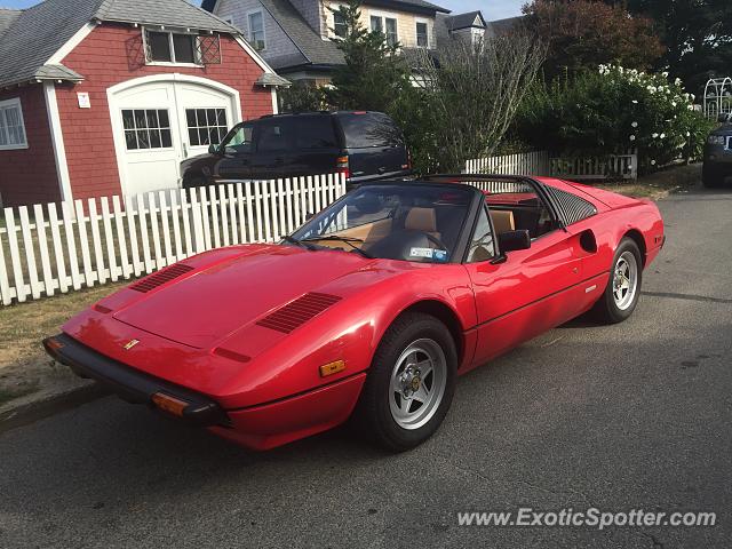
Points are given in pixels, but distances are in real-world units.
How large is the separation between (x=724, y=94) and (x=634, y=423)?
36.8 metres

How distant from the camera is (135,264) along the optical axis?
716 centimetres

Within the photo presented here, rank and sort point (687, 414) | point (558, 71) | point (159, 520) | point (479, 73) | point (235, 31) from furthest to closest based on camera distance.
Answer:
point (558, 71) → point (235, 31) → point (479, 73) → point (687, 414) → point (159, 520)

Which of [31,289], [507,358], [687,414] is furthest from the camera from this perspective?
[31,289]

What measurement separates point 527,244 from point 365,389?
148 centimetres

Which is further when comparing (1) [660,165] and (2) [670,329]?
(1) [660,165]

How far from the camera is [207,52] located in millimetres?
15492

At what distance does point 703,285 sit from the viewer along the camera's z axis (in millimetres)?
6277

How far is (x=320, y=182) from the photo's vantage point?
929 centimetres

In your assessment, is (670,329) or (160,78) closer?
(670,329)

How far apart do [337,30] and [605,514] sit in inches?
919

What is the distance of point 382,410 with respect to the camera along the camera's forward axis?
299 cm

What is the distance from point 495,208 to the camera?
493 cm

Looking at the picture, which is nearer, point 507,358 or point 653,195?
point 507,358

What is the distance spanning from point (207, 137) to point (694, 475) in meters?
14.8

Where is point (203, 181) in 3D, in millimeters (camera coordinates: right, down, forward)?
(-3352, -1917, 13062)

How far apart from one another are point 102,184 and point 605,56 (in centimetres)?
1772

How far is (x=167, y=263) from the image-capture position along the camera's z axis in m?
7.39

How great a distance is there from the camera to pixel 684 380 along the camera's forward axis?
4.00 m

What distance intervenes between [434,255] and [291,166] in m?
7.53

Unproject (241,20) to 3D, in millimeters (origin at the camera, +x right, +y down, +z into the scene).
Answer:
(-4927, -10105, 25219)

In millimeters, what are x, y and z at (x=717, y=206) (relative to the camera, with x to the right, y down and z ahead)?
(6528, -1263, 11789)

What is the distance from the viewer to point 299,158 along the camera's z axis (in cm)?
1070
